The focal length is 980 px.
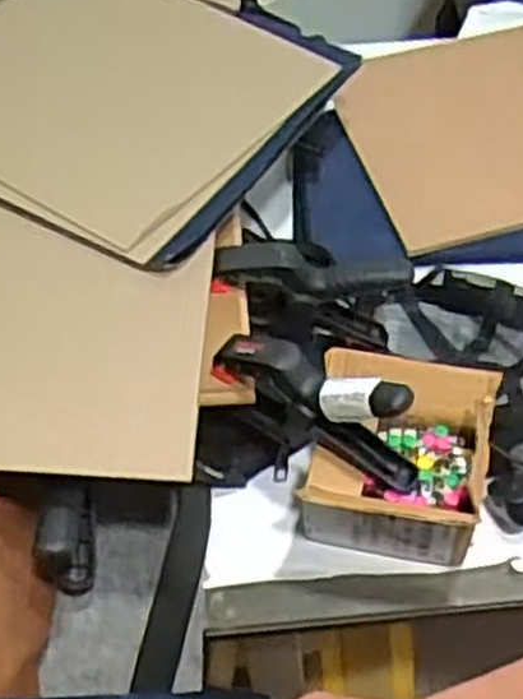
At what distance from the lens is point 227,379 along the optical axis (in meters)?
0.747

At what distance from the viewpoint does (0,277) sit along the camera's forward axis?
747 mm

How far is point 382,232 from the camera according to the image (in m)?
0.933

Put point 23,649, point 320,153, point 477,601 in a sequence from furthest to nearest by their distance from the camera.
point 320,153
point 477,601
point 23,649

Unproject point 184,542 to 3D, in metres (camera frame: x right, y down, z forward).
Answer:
(-0.062, 0.156, 0.788)

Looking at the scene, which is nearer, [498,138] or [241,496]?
[241,496]

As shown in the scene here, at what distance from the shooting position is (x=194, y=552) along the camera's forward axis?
780 millimetres

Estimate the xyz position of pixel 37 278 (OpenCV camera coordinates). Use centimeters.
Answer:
(-16.6, -5.2, 75.2)

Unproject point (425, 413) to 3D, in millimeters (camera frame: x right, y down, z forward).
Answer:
(125, 49, 741)

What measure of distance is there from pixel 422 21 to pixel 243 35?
112.1 centimetres

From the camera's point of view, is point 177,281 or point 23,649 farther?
point 177,281

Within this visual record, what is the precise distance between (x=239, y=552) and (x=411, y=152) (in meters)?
0.491

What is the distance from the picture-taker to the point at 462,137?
3.425ft

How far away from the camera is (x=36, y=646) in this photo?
2.226ft

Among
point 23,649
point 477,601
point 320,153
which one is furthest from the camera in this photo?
point 320,153

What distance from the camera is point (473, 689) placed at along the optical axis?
0.511 m

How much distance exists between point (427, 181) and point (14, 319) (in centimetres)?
51.1

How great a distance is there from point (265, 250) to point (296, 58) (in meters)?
0.272

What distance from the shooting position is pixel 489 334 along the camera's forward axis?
2.896 ft

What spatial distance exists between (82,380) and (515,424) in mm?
344

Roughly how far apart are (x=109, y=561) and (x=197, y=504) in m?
0.084

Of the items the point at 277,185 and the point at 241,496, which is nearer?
the point at 241,496

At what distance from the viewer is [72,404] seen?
0.677 metres
